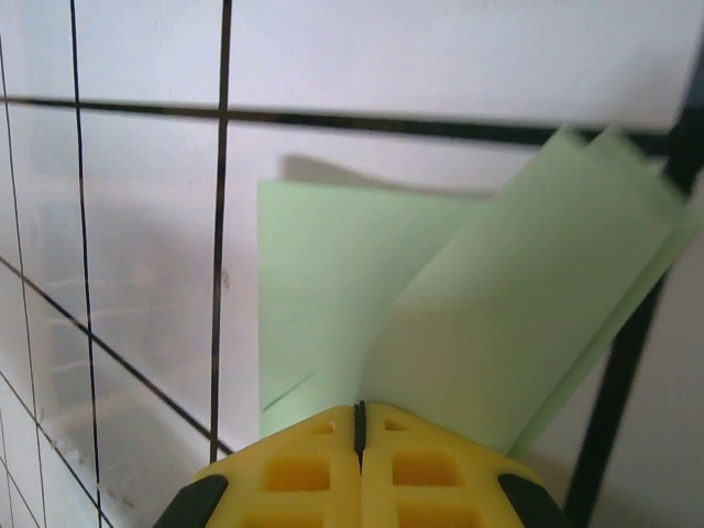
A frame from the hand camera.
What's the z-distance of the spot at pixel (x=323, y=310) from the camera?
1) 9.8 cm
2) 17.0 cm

1

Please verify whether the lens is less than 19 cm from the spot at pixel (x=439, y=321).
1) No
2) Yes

2

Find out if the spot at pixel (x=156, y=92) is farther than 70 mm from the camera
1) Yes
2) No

1

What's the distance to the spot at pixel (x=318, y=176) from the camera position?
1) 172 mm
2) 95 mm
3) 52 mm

2

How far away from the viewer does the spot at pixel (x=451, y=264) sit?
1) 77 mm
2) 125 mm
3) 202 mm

1

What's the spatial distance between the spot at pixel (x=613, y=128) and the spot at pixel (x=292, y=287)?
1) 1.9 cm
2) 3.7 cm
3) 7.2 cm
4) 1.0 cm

3

